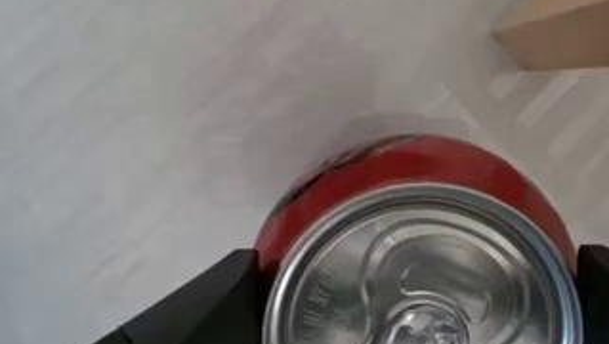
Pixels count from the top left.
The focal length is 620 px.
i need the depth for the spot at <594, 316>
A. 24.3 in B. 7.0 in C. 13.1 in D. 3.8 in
D.
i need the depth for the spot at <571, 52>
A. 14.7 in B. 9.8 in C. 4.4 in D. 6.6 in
D.
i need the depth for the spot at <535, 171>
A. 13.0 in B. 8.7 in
B.
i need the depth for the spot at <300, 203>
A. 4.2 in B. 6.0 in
A.
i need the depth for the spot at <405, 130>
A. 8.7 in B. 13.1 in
A.
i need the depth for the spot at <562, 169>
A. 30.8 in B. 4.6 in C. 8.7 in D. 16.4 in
C.
